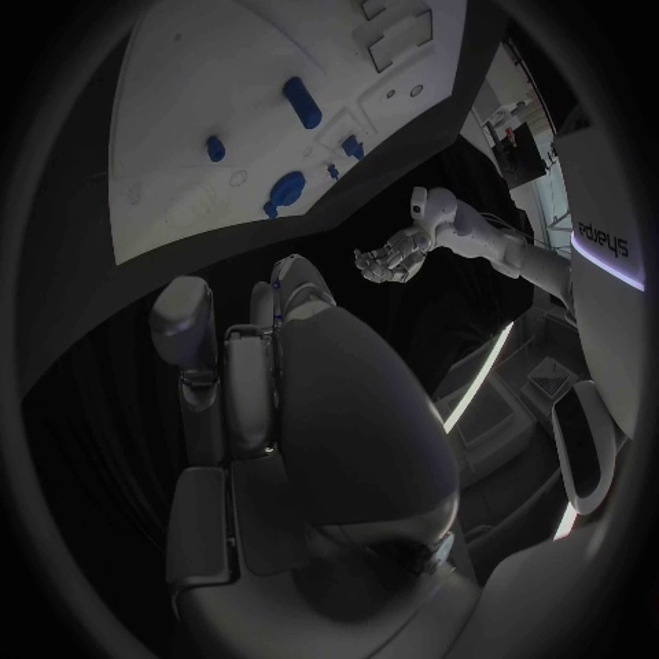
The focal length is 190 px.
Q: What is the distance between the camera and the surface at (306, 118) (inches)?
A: It's 4.1 in away.
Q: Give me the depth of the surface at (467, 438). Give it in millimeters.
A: The depth is 1702 mm.
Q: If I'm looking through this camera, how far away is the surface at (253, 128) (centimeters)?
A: Looks like 11.8 cm.
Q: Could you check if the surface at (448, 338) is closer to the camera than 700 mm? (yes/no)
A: No
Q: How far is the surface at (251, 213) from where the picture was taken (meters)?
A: Maybe 0.269 m.
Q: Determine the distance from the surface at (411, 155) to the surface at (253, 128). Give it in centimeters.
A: They're about 51.5 cm apart.
